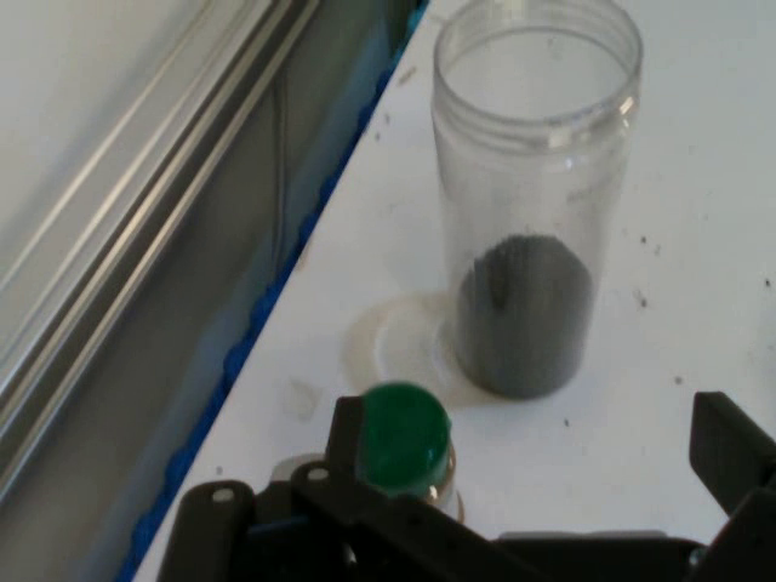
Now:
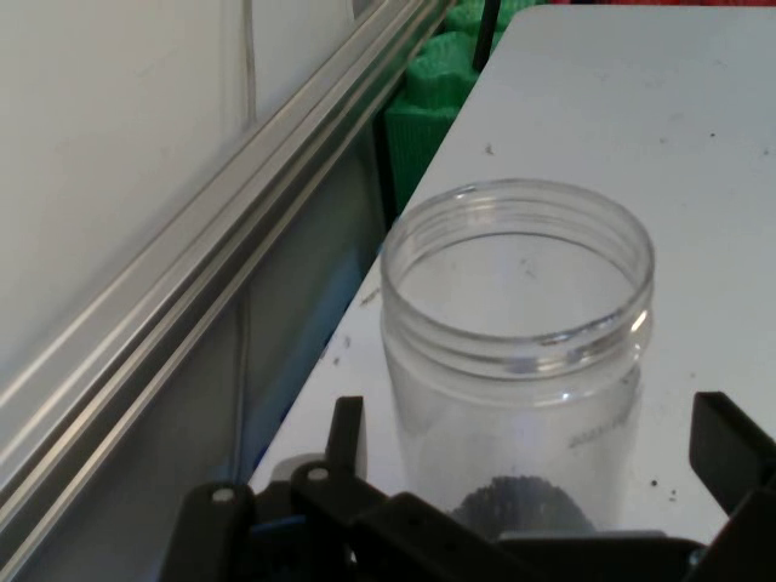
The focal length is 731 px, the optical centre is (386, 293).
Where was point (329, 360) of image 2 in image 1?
[371, 136]
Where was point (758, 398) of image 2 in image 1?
[746, 169]
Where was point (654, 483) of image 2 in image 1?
[642, 240]
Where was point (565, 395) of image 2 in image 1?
[568, 165]
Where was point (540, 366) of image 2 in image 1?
[550, 143]
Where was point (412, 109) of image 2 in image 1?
out of view
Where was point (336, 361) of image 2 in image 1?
[377, 137]
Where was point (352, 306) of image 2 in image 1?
[390, 84]
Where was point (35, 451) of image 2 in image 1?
[124, 212]
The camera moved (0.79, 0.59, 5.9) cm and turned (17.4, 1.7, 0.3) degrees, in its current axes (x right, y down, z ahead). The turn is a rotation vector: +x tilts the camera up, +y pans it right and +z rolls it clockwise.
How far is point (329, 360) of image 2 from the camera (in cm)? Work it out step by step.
Same point in image 1: (371, 136)
Lens distortion: small
With the camera's turn undone = (371, 136) rotated by (-17.4, -1.7, -0.3) degrees = (349, 361)
Disparity in x = 349 − 329 = 20 px
Pixels from centre = 349 − 386 = -37 px
Depth = (focal length × move right − pixels from centre × move ahead) / disparity = (731 × 0.79 − (-37) × 5.9) / 20 = (577.49 − (-218.3)) / 20 = 795.79 / 20 = 39.8 cm
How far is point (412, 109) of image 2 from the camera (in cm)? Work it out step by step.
Same point in image 1: out of view, so can't triangulate
Estimated depth ≈ 79.7 cm
